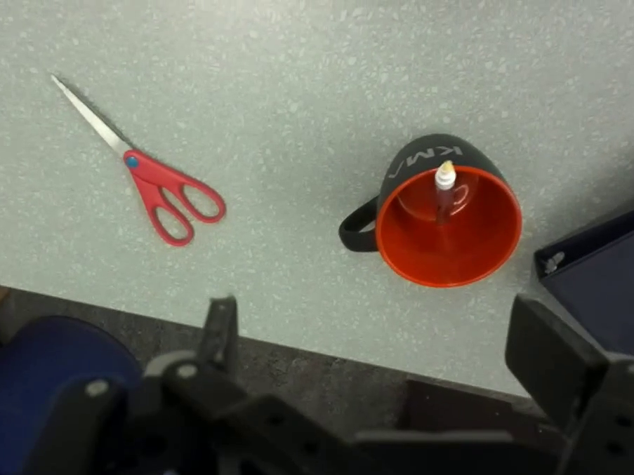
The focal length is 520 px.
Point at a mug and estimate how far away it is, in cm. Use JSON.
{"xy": [448, 253], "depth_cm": 37.4}
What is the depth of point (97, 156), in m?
0.445
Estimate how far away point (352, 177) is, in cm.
41.3
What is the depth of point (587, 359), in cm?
12.5
